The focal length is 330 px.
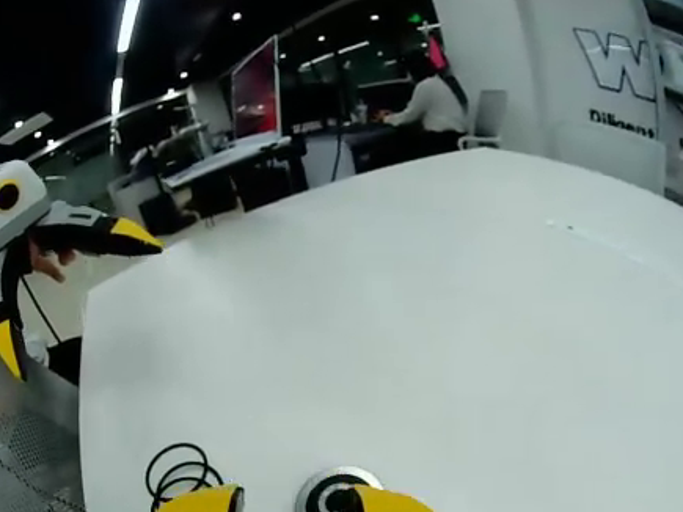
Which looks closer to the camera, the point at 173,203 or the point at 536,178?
the point at 536,178

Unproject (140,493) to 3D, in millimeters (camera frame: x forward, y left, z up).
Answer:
(131, 117, -137)

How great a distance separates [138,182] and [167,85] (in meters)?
1.94

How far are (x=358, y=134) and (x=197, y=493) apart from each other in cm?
208.7

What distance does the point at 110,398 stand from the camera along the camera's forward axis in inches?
8.23

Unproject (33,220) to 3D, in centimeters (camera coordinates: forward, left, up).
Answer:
(19.1, 25.4, 4.7)

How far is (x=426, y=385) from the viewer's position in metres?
0.19

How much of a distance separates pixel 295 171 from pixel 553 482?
0.80 metres

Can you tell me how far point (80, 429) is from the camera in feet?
0.58

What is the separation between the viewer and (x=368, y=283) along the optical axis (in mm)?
315

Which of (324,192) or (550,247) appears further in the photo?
(324,192)

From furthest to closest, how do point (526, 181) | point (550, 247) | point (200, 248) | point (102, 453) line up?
1. point (526, 181)
2. point (200, 248)
3. point (550, 247)
4. point (102, 453)

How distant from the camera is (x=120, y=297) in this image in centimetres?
38.8

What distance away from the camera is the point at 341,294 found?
0.997ft

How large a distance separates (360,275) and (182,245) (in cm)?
34.9

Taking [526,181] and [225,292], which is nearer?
[225,292]

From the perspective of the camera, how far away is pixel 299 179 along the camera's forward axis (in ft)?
2.68

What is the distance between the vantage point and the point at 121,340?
0.944 ft

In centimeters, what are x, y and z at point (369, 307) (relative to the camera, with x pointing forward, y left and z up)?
(28.0, -2.4, -4.3)

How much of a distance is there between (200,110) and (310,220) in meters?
4.61

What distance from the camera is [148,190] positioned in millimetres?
2927

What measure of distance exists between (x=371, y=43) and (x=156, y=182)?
2.80 metres

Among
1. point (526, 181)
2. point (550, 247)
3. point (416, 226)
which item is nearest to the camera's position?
point (550, 247)
